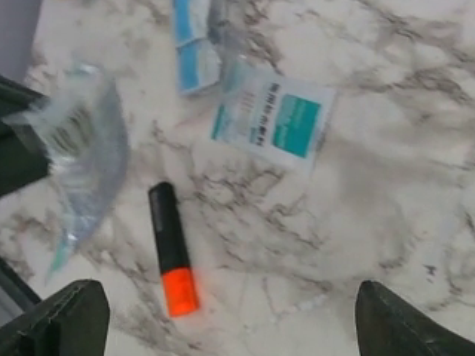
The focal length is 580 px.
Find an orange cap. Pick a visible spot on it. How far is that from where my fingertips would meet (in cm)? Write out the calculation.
Where the fingertips would meet: at (228, 297), depth ≈ 14.9 cm
Orange cap: at (178, 282), depth ≈ 43.7 cm
Forward = object depth − fingertip depth = 43.7 − 14.9 = 28.8 cm
Right of the fingertips ≈ -4.8 cm
Down from the fingertips ≈ 2.7 cm
Total distance = √(forward² + right² + down²) = √(28.8² + (-4.8)² + 2.7²) = 29.3 cm
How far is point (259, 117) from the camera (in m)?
0.40
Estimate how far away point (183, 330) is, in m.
0.45
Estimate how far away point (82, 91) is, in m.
0.22
